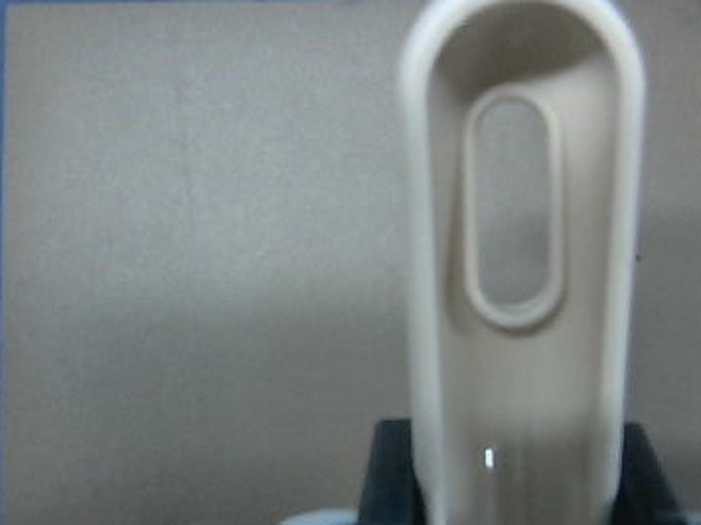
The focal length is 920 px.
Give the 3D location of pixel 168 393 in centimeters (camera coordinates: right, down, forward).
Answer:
(-4.5, 3.3, 23.7)

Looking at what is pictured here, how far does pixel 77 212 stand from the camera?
0.242 m

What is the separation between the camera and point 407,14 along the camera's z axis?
0.231m

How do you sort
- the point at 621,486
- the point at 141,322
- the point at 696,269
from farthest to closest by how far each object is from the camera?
the point at 141,322 → the point at 696,269 → the point at 621,486

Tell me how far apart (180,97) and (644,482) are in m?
0.156

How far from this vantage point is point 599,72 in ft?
0.499

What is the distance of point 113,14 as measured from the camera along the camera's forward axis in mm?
242

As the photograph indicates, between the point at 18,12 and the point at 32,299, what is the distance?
73 millimetres

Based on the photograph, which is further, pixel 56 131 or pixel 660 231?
pixel 56 131

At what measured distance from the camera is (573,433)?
0.150 meters

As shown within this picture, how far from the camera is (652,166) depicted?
220mm

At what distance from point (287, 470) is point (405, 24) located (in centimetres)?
11.5

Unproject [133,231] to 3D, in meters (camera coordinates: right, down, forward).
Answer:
(-0.054, -0.008, 0.239)

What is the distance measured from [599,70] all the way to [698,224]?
82mm

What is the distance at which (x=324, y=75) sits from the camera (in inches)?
9.18

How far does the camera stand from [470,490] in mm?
154

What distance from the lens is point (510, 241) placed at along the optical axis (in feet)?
0.733

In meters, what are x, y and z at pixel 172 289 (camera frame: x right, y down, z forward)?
(-0.044, 0.007, 0.237)

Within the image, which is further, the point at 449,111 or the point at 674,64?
the point at 674,64

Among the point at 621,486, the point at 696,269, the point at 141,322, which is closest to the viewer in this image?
the point at 621,486

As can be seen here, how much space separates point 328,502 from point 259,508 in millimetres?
17

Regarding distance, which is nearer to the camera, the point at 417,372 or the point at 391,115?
the point at 417,372

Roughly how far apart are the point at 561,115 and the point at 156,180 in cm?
11.8
